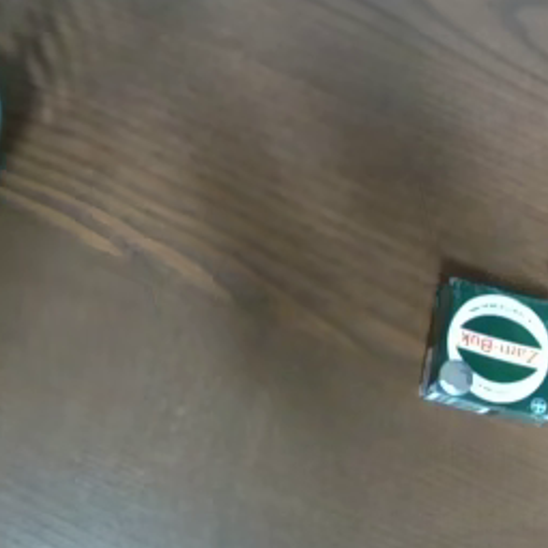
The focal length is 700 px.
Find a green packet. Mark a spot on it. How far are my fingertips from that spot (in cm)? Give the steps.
Where the fingertips would meet: pixel (280, 530), depth: about 9.5 cm
Green packet: pixel (493, 338), depth: about 35.8 cm
Forward = object depth - fingertip depth = 35.8 - 9.5 = 26.3 cm
Right of the fingertips: about 10.6 cm
Down from the fingertips: about -0.5 cm
Total distance = sqrt(forward^2 + right^2 + down^2) = sqrt(26.3^2 + 10.6^2 + (-0.5)^2) = 28.4 cm
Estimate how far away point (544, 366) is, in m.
0.357
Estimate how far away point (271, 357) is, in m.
0.370
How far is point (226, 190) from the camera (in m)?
0.395
